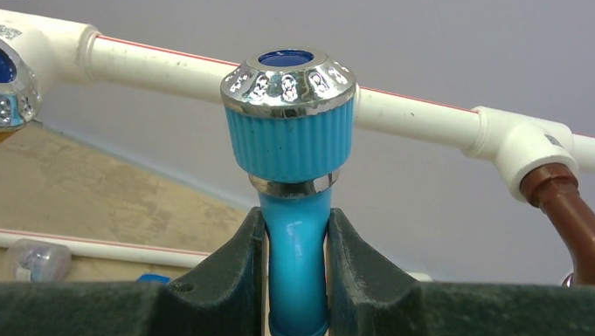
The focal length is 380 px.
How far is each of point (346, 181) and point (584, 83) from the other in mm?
349

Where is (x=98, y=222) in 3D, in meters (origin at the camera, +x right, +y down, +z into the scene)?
(-0.321, 0.089, 0.610)

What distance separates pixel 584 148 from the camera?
0.794 ft

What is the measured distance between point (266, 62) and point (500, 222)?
589mm

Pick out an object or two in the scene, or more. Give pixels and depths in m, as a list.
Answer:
- brown faucet [589, 232]: 0.181 m
- blue faucet [289, 136]: 0.099 m

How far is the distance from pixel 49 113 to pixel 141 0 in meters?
0.372

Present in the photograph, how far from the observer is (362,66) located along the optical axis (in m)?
0.541

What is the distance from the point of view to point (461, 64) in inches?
19.50

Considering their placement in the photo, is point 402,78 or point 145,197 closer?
point 402,78

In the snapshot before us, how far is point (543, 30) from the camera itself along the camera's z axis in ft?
1.460

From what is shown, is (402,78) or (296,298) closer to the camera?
(296,298)

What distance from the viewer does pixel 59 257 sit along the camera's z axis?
492 millimetres

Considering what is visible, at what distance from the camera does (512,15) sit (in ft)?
1.467

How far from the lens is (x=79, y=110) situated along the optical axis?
30.37 inches

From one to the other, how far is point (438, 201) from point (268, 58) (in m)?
0.551

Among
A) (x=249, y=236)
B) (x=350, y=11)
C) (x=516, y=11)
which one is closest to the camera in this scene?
(x=249, y=236)

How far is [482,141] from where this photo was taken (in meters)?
0.246

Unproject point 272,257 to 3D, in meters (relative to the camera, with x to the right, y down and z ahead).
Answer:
(-0.008, 0.029, 0.121)
